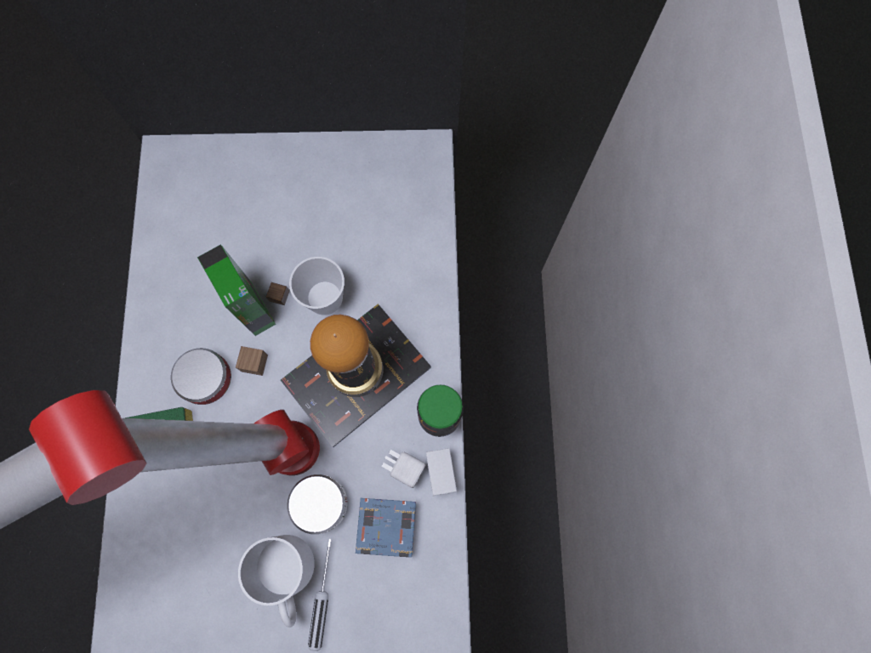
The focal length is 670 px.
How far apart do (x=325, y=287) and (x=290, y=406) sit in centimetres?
20.0

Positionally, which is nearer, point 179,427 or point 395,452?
point 179,427

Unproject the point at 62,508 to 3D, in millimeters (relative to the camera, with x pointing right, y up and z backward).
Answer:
(-994, -484, -1780)

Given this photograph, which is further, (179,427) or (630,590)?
(630,590)

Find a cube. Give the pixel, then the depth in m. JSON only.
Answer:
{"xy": [277, 293], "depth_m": 1.065}

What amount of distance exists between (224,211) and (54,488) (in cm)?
69.4

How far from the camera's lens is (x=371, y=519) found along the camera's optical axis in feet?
3.19

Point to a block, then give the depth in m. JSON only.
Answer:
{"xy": [252, 360], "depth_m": 1.027}

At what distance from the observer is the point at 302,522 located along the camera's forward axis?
965mm

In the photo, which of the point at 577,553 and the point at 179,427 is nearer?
the point at 179,427

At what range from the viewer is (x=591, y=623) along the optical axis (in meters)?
1.43

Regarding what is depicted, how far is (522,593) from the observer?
5.674 feet

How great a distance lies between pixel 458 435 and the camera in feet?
3.39

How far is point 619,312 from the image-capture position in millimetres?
1171

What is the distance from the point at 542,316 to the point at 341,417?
1.02m

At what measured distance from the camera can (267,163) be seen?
115.4 centimetres

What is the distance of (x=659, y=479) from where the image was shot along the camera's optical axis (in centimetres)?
98.5

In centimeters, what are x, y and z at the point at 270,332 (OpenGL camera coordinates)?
(-26.5, -0.9, -107.5)

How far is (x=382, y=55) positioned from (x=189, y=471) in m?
0.69
